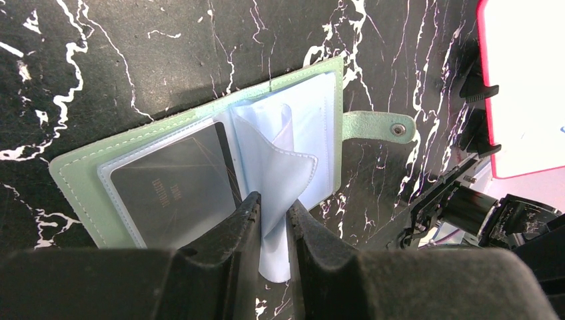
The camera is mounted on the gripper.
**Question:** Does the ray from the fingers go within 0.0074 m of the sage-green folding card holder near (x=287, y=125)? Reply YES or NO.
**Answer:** NO.

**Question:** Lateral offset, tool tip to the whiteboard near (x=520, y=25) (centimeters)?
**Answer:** 21.6 cm to the right.

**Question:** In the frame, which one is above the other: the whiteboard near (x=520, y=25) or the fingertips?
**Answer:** The whiteboard near (x=520, y=25).

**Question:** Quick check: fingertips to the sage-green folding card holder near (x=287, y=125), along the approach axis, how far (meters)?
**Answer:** 0.036 m.

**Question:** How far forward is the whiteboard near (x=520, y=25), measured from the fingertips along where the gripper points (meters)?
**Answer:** 0.171 m.

